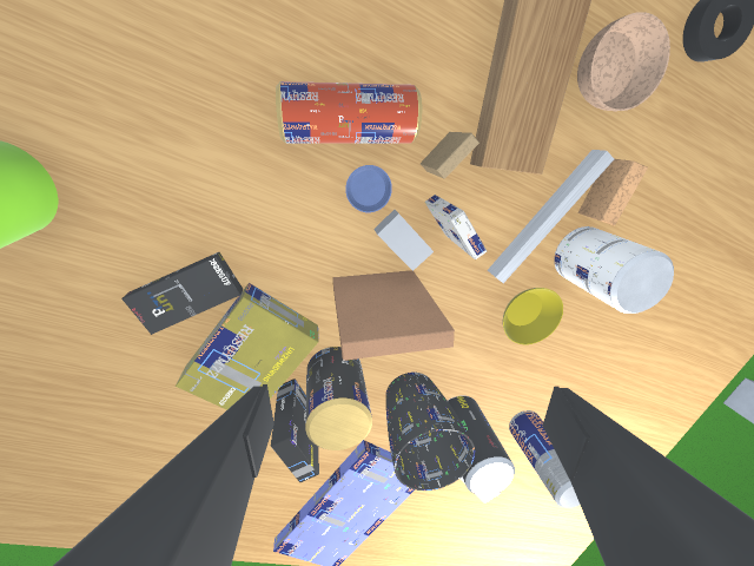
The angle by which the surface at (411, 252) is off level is 0°.
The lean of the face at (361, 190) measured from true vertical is 90°.
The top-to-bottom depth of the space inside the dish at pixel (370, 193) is 7 mm.
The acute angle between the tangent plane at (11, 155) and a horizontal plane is 87°.
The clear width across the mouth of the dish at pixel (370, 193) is 49 mm.
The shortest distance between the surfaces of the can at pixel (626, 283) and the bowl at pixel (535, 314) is 23 mm.
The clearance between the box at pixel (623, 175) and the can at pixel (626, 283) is 11 mm.
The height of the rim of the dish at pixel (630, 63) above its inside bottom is 32 mm.
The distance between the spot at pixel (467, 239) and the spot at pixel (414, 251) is 83 mm.
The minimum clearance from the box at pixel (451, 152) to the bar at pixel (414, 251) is 55 mm.
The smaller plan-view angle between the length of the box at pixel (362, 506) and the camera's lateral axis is 52°.
